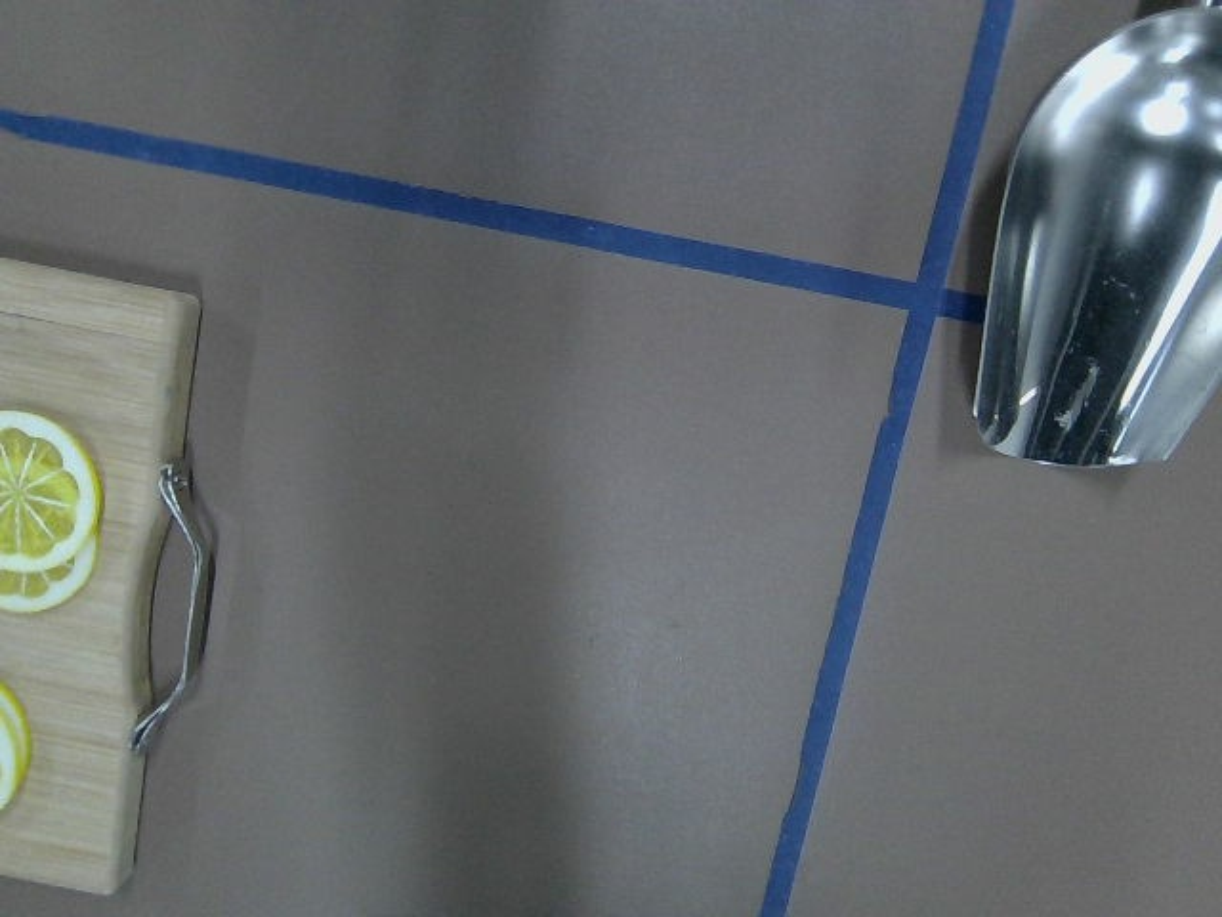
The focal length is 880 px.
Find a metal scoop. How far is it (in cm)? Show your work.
Position in the image: (1100, 354)
Edge pixels: (1097, 48), (1097, 465)
Size in pixels = 465 - 48 = 417 px
Actual size: about 13.8 cm
Depth = focal length * actual size / size in pixels = 880 * 13.8 / 417 = 29.1 cm
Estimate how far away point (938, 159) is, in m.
0.310
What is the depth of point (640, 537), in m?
0.335
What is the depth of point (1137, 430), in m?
0.307
